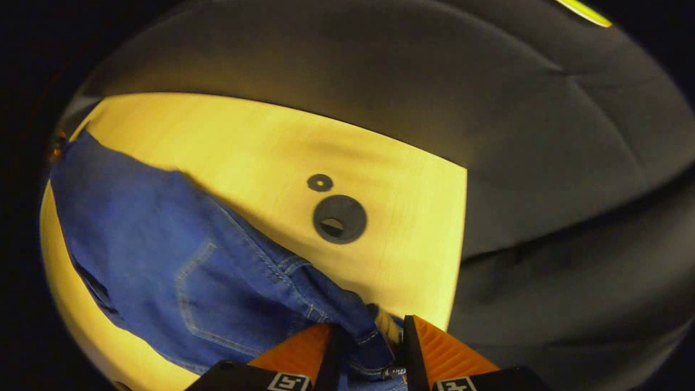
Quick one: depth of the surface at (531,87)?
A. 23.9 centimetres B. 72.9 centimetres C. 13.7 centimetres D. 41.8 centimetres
C. 13.7 centimetres
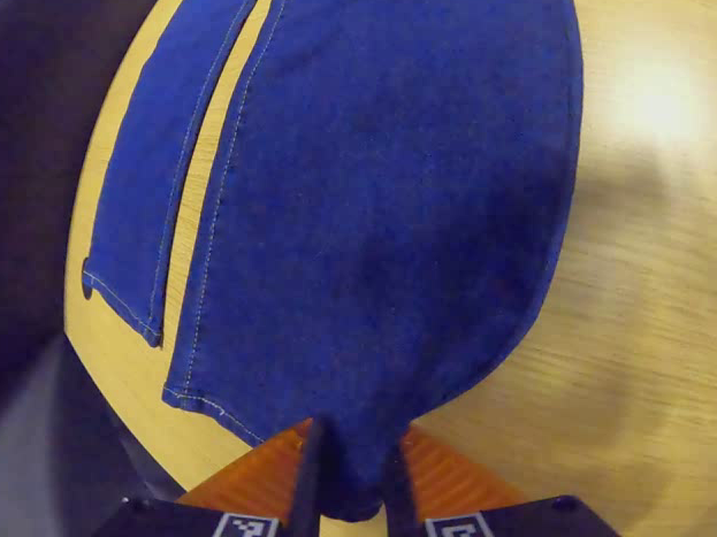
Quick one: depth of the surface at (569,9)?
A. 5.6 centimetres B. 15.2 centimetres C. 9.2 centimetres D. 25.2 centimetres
C. 9.2 centimetres
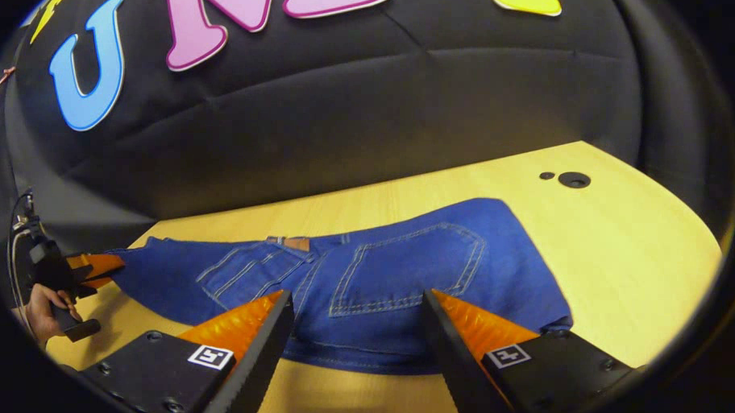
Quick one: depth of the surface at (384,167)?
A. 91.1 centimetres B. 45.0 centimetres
B. 45.0 centimetres
